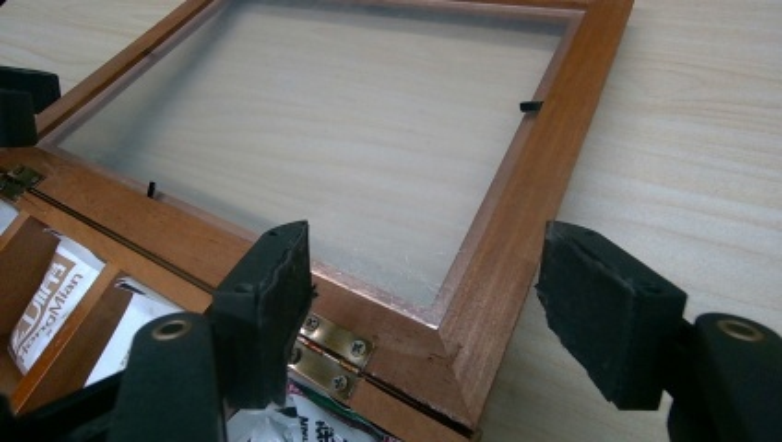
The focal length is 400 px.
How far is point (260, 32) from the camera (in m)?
0.261
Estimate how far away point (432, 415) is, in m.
0.094
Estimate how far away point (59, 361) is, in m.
0.129
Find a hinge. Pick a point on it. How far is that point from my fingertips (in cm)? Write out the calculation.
Where the fingertips would meet: pixel (422, 244), depth ≈ 11.2 cm
Hinge: pixel (332, 352), depth ≈ 10.6 cm
Forward = object depth - fingertip depth = 10.6 - 11.2 = -0.6 cm
Right of the fingertips ≈ -2.4 cm
Down from the fingertips ≈ 2.8 cm
Distance = √(forward² + right² + down²) = √((-0.6)² + (-2.4)² + 2.8²) = 3.7 cm
